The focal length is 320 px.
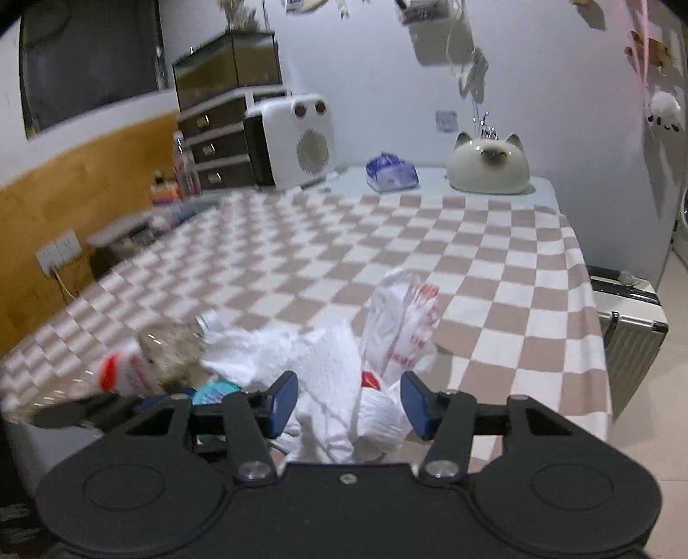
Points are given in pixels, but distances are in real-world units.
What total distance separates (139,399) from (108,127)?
1.17 metres

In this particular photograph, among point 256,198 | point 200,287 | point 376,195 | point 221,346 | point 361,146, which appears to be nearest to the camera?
point 221,346

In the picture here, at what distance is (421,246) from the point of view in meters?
0.40

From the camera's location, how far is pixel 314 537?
3.9 cm

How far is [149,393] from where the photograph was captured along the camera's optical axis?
19.6cm

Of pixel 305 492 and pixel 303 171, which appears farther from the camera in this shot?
pixel 303 171

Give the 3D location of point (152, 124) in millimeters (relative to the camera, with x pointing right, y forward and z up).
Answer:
(-767, 925, 676)

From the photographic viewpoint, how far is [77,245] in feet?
2.58

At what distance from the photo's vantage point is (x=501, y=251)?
1.183ft

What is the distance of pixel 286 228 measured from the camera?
0.52 m

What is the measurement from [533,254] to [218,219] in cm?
58.1

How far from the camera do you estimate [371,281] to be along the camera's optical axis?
0.34 m

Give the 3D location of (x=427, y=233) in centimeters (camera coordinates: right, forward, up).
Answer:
(10.5, 42.5, 9.0)

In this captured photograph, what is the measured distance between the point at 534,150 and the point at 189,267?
78.0cm

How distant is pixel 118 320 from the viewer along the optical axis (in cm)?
35.6

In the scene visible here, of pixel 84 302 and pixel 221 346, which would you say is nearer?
pixel 221 346

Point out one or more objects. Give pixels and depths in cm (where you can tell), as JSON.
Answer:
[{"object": "suitcase", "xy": [628, 327]}, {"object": "tissue", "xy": [327, 370], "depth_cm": 18.6}]

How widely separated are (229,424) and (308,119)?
745 millimetres
